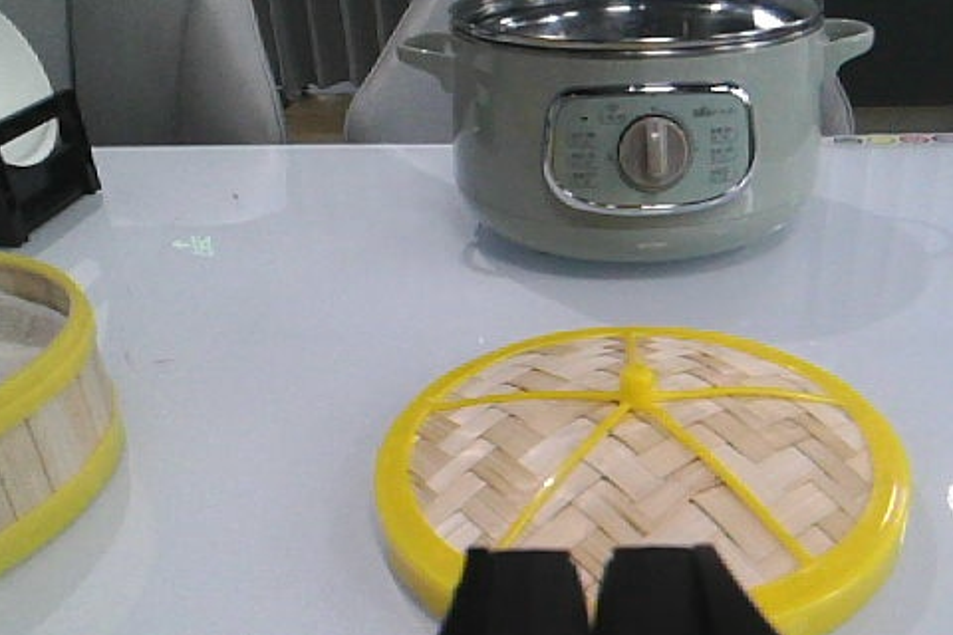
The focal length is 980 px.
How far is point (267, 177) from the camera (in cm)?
79.6
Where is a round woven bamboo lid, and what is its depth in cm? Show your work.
Pixel: (584, 443)
Endpoints: (380, 454), (905, 503)
Size in pixels = √((905 - 380)² + (503 - 454)²) = 527 px
True size ≈ 21.2 cm
Distance = focal length × true size / size in pixels = 980 × 21.2 / 527 = 39.4 cm
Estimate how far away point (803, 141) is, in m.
0.60
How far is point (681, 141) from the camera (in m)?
0.55
